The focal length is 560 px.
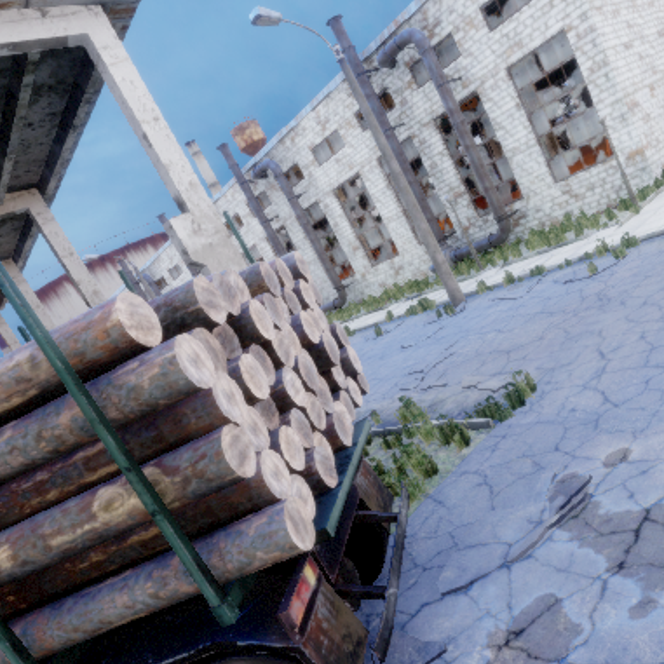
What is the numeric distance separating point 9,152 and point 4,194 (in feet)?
7.28

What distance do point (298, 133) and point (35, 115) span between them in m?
24.0

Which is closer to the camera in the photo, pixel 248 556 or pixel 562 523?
pixel 248 556

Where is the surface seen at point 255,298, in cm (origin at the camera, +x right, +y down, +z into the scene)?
(-58, -25, 457)

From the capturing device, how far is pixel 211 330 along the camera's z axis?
386cm

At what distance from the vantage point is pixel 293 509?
338cm

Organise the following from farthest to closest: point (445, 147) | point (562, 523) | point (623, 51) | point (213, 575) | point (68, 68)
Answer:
1. point (445, 147)
2. point (623, 51)
3. point (68, 68)
4. point (562, 523)
5. point (213, 575)

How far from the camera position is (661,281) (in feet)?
33.5

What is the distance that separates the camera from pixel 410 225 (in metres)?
30.7

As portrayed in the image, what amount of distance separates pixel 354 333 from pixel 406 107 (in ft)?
38.1

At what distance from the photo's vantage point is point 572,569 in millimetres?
4530

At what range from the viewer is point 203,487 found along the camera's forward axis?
10.7ft

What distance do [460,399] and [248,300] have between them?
6597 millimetres

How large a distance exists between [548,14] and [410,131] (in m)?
8.54

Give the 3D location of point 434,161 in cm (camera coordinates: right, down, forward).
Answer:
(520, -838, 2740)

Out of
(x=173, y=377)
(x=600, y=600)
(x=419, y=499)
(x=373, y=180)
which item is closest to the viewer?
(x=173, y=377)

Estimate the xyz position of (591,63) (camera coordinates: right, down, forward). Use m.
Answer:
(9.76, -10.02, 20.11)

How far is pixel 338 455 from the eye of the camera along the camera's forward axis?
5113 mm

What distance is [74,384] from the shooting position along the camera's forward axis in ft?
10.4

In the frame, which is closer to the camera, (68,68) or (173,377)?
(173,377)

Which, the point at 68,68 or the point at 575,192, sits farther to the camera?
the point at 575,192

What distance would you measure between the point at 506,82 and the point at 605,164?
543 centimetres

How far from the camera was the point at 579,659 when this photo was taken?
3.69m
